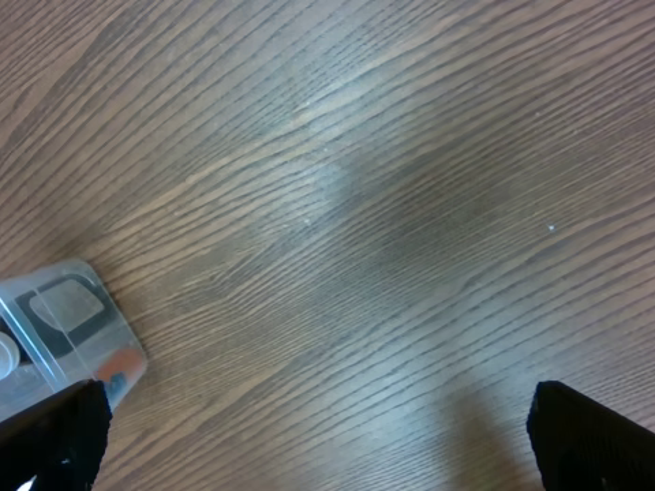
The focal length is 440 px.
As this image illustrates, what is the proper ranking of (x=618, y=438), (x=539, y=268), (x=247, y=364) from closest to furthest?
1. (x=618, y=438)
2. (x=539, y=268)
3. (x=247, y=364)

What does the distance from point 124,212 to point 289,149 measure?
0.459 ft

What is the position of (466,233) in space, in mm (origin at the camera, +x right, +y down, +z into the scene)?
(98, -8, 316)

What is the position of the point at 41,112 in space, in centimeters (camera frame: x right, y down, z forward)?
(-21.7, -10.1, 32.5)

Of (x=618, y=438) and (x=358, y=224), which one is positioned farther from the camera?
(x=358, y=224)

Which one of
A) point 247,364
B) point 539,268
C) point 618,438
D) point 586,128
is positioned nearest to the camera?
point 618,438

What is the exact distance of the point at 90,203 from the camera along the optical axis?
0.340 m

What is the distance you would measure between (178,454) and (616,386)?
14.30 inches

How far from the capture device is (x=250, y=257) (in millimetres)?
337

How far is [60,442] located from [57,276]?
0.285 metres

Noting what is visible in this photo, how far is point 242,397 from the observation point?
370 mm

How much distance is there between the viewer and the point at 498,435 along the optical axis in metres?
0.354

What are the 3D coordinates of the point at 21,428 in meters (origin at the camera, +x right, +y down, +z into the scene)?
(-0.049, 0.029, 0.069)

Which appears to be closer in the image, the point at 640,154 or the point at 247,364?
the point at 640,154

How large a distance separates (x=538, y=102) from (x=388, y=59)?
0.333 ft

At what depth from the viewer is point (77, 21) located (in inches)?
12.04

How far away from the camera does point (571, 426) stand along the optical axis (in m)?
0.081

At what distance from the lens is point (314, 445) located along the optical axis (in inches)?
14.73

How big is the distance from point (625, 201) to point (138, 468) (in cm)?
45.3

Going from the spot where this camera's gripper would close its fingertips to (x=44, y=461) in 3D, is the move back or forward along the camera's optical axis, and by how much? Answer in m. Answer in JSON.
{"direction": "back", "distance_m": 0.021}

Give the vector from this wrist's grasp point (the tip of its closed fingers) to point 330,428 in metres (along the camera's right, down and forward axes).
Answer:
(0.006, 0.118, 0.274)

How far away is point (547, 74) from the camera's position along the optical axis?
0.937ft

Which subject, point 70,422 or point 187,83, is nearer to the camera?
point 70,422

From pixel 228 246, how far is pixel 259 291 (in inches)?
1.67

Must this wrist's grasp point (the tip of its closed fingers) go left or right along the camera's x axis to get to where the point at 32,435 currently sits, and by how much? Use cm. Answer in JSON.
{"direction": "left", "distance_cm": 4.5}

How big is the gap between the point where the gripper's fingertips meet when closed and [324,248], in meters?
0.237

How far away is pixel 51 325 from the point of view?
11.13 inches
